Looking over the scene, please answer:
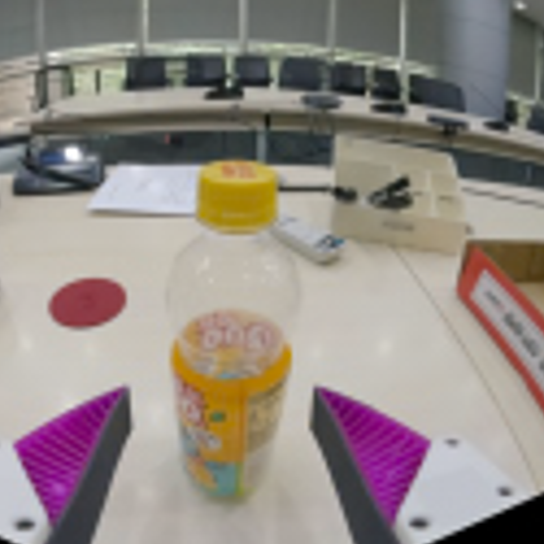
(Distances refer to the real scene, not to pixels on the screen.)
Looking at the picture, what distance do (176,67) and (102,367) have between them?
4906 millimetres

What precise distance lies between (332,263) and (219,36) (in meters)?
5.078

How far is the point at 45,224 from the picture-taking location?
546 mm

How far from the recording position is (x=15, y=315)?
35.4cm

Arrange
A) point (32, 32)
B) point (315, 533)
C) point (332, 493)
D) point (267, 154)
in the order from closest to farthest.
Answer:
point (315, 533) < point (332, 493) < point (267, 154) < point (32, 32)

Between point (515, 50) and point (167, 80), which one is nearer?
point (167, 80)

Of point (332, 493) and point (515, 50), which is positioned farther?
point (515, 50)

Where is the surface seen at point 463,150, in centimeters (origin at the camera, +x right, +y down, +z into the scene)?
(117.6, -70.3, 199.5)

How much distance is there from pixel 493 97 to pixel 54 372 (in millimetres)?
4786

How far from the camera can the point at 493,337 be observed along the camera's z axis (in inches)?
15.02

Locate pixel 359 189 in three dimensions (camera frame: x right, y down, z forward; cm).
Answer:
(14.6, -13.4, 60.8)

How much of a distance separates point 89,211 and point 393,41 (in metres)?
6.144

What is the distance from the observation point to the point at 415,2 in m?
4.719

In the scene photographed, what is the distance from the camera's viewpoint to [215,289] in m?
0.147

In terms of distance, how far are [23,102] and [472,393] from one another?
5598mm

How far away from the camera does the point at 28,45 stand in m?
3.565

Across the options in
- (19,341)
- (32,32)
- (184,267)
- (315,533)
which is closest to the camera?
(184,267)

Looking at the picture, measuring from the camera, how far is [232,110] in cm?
169.6

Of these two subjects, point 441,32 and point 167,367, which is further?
point 441,32

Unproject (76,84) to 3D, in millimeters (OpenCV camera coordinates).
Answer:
(-2534, -2482, 4106)

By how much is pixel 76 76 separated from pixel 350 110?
4.126 metres

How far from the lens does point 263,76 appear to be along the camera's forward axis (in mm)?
4547

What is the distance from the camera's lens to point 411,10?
4.795m
